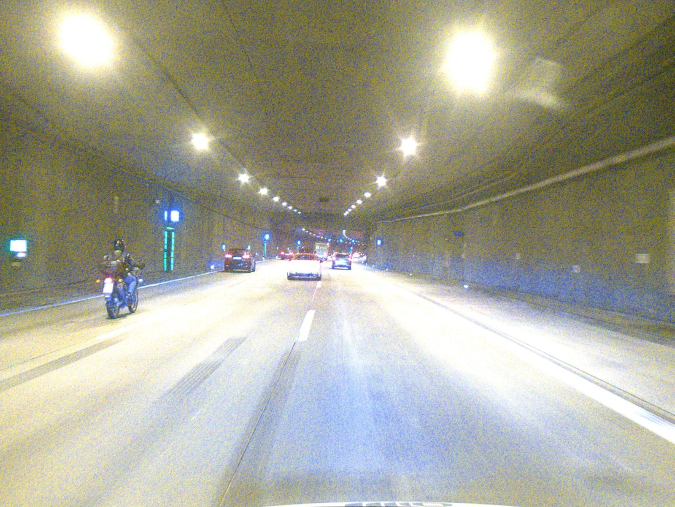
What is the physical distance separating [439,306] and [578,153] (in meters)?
5.79

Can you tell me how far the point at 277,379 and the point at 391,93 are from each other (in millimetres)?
11453

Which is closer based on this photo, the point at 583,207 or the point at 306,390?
the point at 306,390

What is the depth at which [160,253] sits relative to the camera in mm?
37470

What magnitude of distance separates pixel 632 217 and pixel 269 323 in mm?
8670

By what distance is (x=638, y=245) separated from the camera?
599 inches

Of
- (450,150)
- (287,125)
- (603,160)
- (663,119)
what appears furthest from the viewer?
(450,150)

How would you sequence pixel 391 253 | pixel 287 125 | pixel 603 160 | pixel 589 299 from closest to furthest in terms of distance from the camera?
pixel 603 160
pixel 589 299
pixel 287 125
pixel 391 253

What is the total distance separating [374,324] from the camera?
1498cm

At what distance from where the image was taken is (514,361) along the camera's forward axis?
32.3 ft

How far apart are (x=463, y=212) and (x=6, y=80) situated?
862 inches

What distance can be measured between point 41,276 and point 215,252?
33958 mm

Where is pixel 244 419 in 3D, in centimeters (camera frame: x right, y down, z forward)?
(-87, 148, 643)

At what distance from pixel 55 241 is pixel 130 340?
40.9 feet

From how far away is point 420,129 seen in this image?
21.0 meters

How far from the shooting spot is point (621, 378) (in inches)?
338

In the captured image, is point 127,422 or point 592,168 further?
point 592,168

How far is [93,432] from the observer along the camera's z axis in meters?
6.03

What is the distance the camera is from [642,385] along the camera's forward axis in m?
8.14

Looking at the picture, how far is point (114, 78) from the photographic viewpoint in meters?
18.0

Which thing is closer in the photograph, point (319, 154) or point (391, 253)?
point (319, 154)

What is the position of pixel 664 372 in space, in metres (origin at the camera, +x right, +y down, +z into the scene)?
(4.45, 1.53, 9.11)

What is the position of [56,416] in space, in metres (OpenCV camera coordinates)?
(-2.64, 1.46, 6.52)
